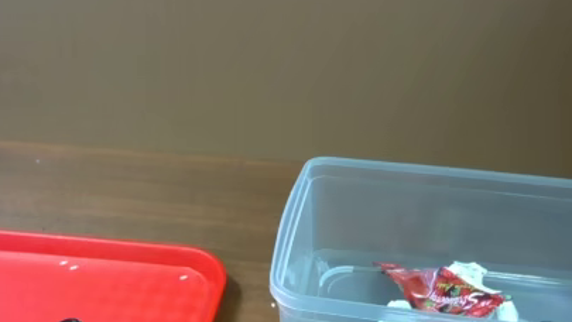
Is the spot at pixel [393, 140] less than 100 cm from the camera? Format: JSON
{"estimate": true}

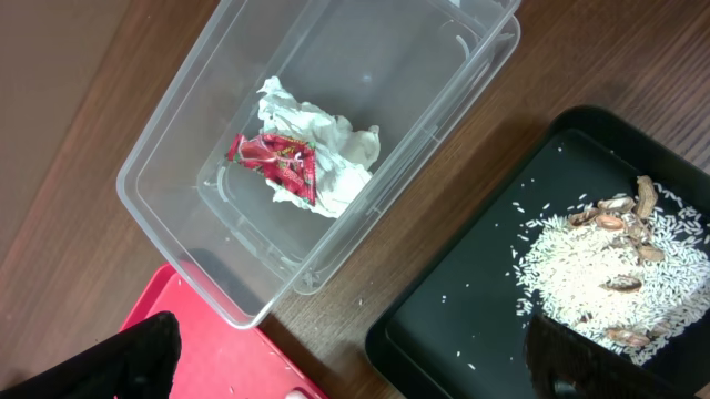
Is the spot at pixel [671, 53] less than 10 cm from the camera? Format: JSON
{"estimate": false}

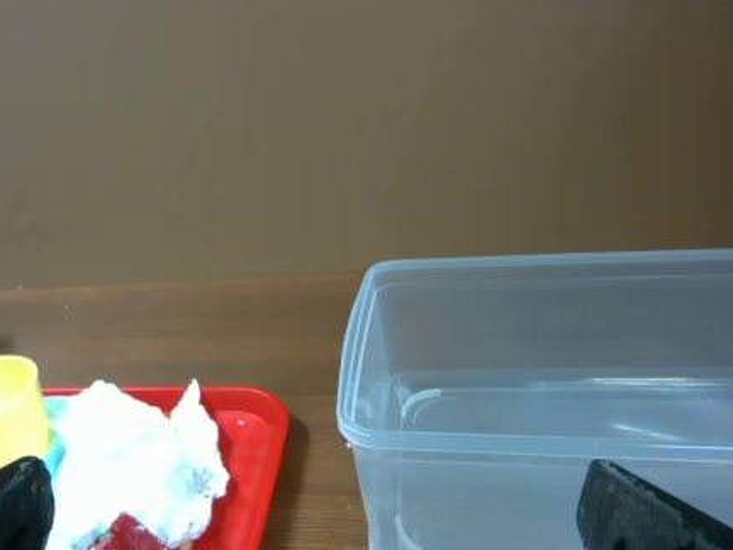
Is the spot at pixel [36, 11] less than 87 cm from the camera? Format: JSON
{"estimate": true}

